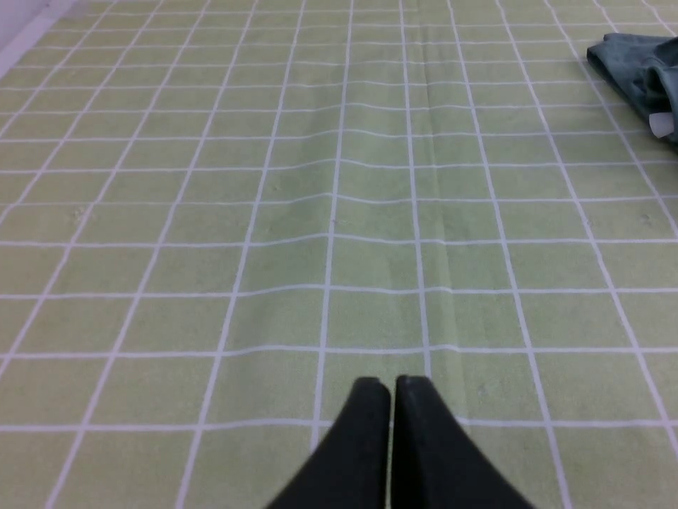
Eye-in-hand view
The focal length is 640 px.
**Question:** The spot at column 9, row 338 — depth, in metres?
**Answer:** 0.306

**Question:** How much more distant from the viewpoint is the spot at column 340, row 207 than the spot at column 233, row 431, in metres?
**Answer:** 0.114

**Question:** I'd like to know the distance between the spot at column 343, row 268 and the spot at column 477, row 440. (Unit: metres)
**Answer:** 0.118

